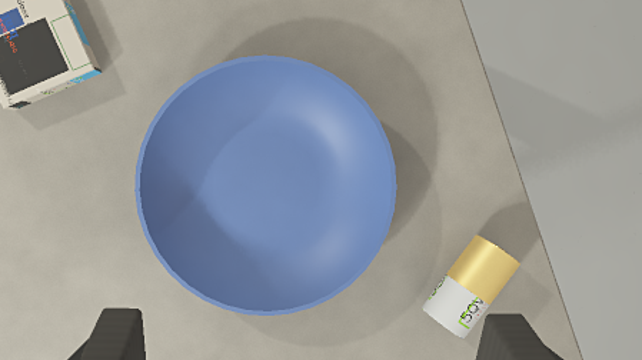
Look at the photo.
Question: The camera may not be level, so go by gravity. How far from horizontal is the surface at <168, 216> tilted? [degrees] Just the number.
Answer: 42

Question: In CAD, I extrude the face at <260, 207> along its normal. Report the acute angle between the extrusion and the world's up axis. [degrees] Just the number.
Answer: 0

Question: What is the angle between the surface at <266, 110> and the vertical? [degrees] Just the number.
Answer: 65

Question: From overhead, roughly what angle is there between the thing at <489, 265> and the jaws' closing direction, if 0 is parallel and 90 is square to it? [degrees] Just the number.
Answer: 56

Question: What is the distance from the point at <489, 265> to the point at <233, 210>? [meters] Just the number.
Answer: 0.168

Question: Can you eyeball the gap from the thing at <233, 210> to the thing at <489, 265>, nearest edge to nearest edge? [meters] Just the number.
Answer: 0.053

